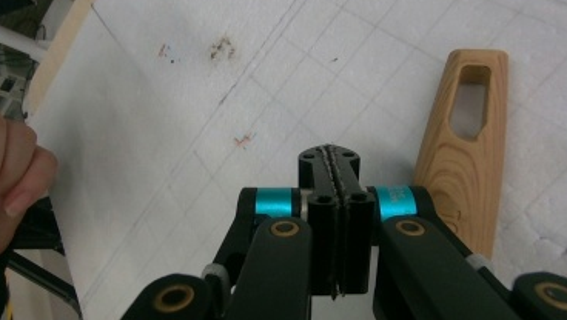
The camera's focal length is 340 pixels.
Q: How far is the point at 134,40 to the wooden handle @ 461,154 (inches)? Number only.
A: 8.8
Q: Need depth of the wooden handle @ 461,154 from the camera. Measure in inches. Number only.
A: 3.5
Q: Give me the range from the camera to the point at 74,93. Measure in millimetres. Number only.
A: 270
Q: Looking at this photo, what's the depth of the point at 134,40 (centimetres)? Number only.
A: 23.3
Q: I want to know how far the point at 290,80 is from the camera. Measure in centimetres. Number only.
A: 14.6
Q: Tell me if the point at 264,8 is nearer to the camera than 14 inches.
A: yep
